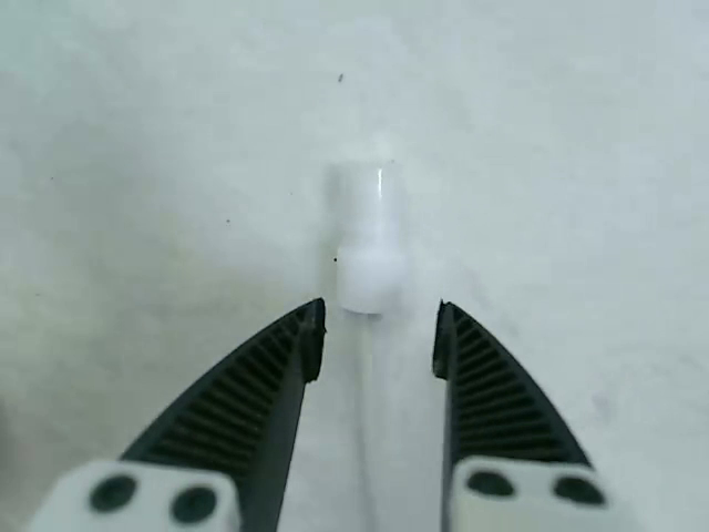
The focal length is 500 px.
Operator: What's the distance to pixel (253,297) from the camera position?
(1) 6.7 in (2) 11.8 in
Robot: (1) 6.7 in
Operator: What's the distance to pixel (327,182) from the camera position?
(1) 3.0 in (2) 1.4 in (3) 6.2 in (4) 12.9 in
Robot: (3) 6.2 in
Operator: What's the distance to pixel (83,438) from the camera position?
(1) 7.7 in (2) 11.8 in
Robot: (1) 7.7 in
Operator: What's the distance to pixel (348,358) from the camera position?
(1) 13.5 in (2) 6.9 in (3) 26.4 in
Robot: (2) 6.9 in
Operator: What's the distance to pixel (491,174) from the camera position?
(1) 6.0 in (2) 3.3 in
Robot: (1) 6.0 in
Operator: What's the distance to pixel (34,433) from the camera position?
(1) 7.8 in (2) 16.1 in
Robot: (1) 7.8 in
